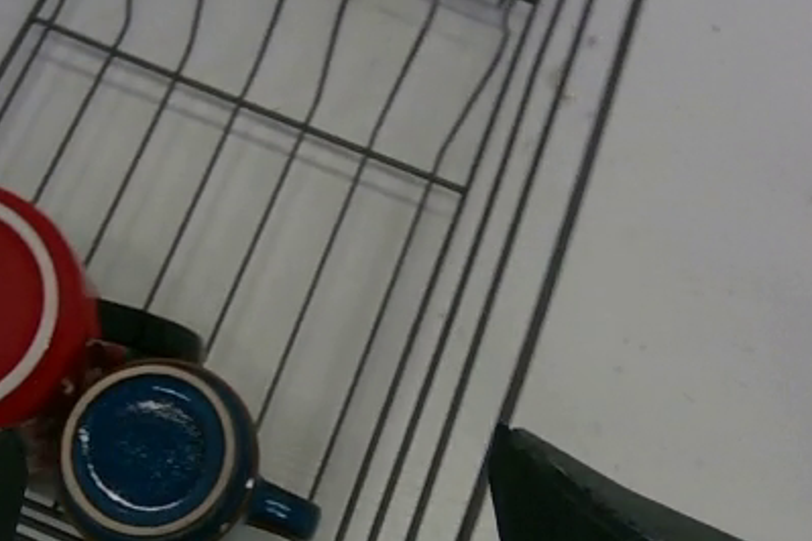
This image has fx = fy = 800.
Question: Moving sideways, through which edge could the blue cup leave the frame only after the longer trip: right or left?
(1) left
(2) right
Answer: 2

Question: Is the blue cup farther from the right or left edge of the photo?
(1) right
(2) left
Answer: 1

